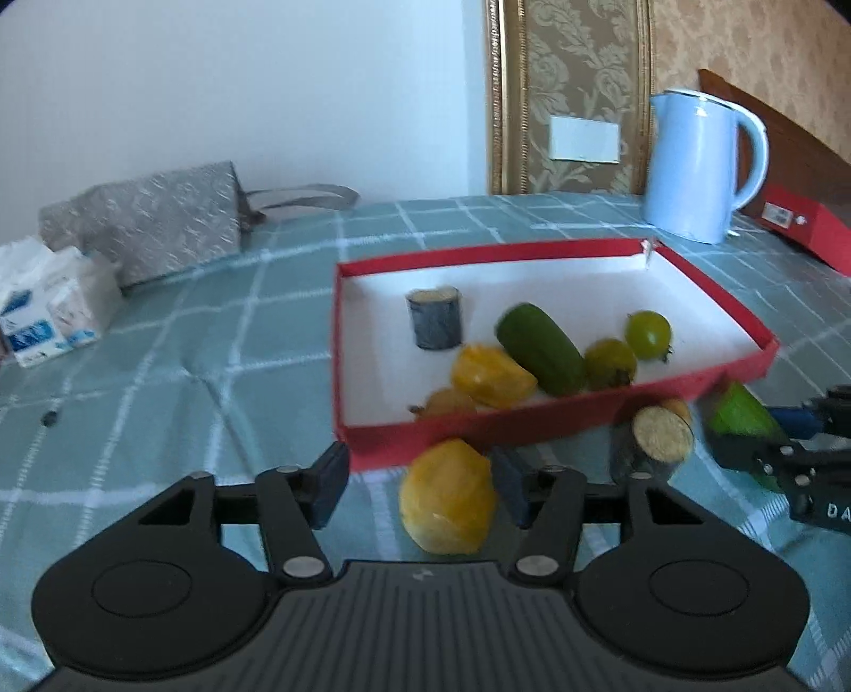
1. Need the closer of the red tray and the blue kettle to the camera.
the red tray
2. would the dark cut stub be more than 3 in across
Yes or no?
no
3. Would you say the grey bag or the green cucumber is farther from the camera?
the grey bag
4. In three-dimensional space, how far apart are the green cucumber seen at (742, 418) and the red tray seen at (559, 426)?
4.1 in
